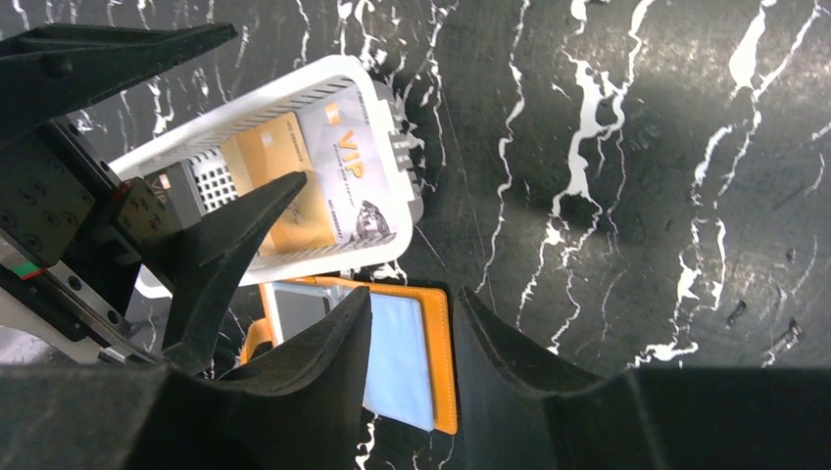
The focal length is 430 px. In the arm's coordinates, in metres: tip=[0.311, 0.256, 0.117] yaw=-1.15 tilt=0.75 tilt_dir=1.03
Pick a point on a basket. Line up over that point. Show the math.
Basket: pixel (188, 144)
Going straight down, the gripper lands at: (497, 227)
Offset right in the picture ≈ -0.202 m
Offset up in the picture ≈ 0.042 m
Picture right, in the arm's axes = (cos(yaw), sin(yaw)) = (cos(-1.15), sin(-1.15)) = (0.408, -0.913)
Picture up, in the arm's axes = (-sin(yaw), cos(yaw)) = (0.913, 0.408)
Move = offset right × picture right + offset up × picture up = -0.202 × (0.408, -0.913) + 0.042 × (0.913, 0.408) = (-0.044, 0.202) m
New position = tip + move = (0.311, 0.256) + (-0.044, 0.202) = (0.267, 0.458) m
Distance to move = √((-0.044)² + 0.202²) = 0.207 m
Already lined up (within 0.02 m)? 0.207 ≥ 0.02, so no
